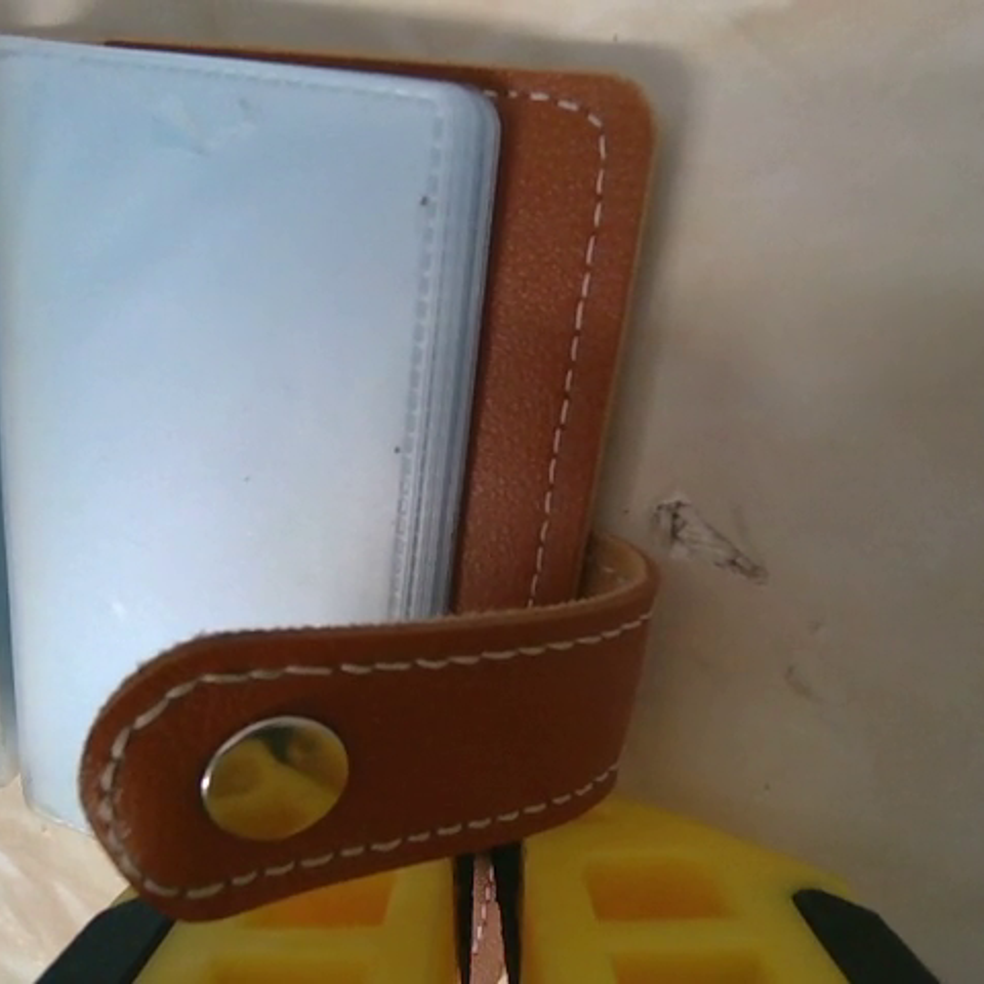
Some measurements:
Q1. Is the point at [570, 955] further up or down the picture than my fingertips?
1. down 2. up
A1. 1. down

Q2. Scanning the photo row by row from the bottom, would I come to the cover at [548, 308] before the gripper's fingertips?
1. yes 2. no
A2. 2. no

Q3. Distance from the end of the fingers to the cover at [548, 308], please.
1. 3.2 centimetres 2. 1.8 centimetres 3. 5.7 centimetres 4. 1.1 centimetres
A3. 3. 5.7 centimetres

